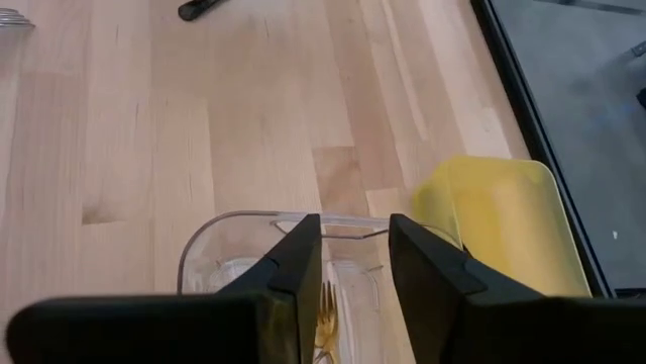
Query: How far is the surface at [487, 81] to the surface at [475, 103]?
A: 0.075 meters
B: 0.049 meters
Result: B
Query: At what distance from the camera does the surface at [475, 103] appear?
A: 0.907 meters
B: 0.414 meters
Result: B
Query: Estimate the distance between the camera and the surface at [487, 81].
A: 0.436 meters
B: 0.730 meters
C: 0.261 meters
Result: A
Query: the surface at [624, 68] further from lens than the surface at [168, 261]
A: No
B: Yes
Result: B
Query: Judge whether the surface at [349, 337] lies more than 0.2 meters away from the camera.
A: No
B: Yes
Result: B
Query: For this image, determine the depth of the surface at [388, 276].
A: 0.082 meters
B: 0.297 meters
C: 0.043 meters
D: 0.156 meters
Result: B
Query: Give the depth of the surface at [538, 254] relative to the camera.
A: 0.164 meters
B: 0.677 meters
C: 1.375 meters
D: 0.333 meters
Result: D
